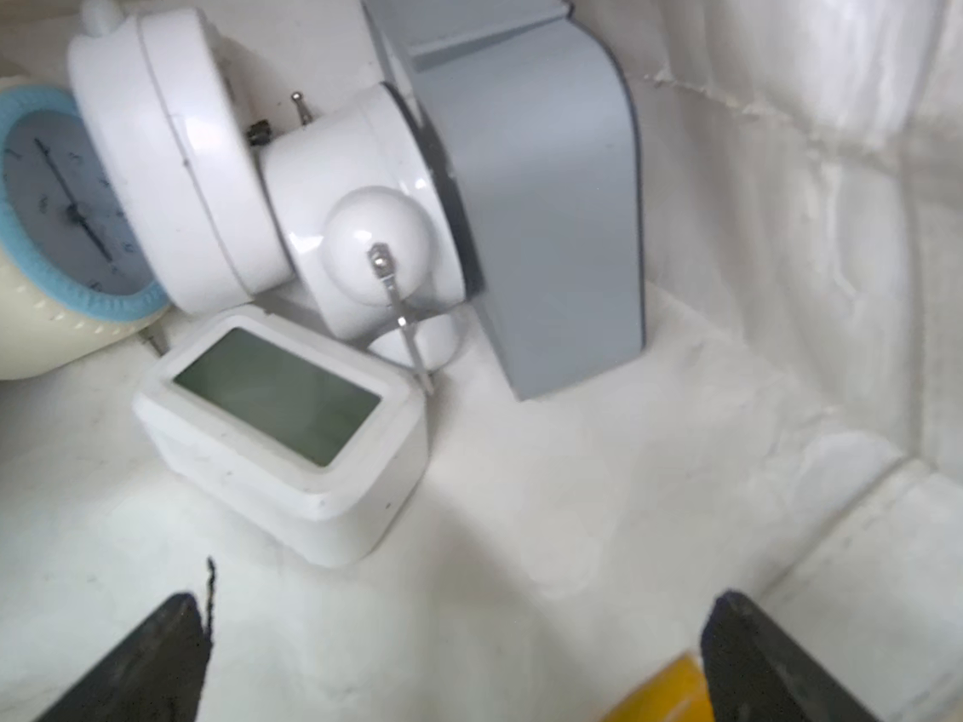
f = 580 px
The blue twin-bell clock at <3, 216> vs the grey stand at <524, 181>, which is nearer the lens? grey stand
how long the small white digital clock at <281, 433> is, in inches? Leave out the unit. 3.5
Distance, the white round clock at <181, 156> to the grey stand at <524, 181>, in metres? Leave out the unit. 0.100
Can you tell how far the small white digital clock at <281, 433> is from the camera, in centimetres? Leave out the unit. 16.7
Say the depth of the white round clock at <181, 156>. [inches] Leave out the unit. 6.5
